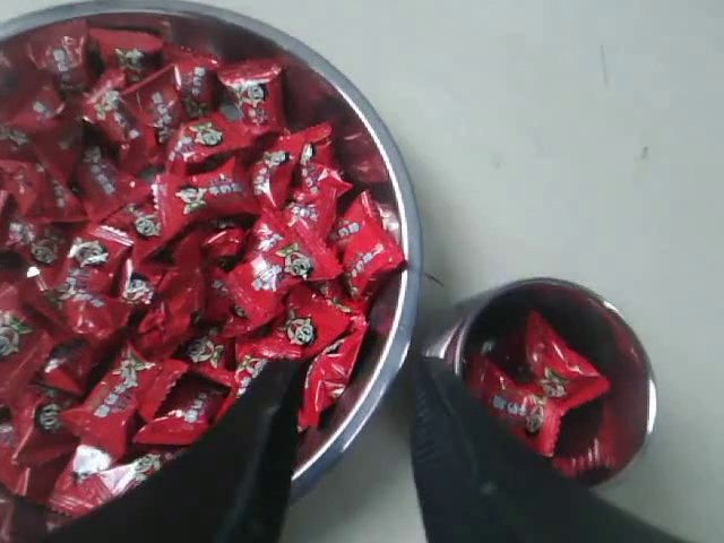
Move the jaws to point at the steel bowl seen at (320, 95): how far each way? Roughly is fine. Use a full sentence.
The lateral and vertical move bringing the gripper in line with the steel bowl seen at (320, 95) is 2 cm left and 5 cm up.
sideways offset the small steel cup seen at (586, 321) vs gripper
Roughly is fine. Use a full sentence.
Measured left/right from the fingertips, the small steel cup seen at (586, 321) sits 8 cm right.
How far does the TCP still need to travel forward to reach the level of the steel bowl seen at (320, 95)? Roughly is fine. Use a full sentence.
Looking down the gripper's axis, the fingertips are behind the steel bowl seen at (320, 95) by 17 cm.
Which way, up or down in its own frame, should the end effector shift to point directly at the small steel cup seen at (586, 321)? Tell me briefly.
Go down.
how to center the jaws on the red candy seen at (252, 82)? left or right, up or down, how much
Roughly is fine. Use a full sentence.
The sideways and vertical offset from the gripper's axis to the red candy seen at (252, 82) is 5 cm left and 5 cm up.
